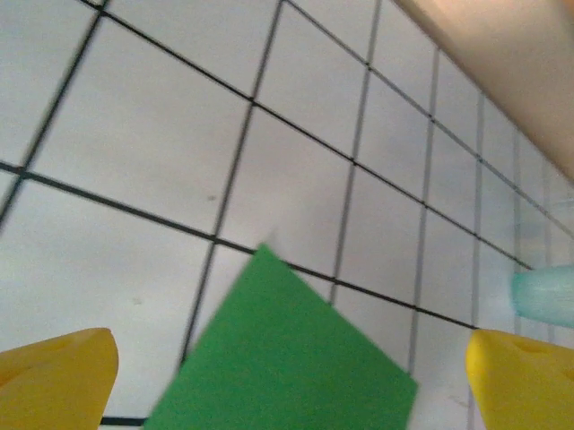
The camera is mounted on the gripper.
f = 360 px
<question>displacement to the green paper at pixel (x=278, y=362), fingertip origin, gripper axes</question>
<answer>0.2 inches to the left / 4.4 inches down / 3.6 inches forward.</answer>
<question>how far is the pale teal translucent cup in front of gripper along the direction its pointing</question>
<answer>About 9.7 inches.</answer>
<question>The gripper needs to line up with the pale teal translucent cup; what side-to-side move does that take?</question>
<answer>11.2 inches to the right.</answer>
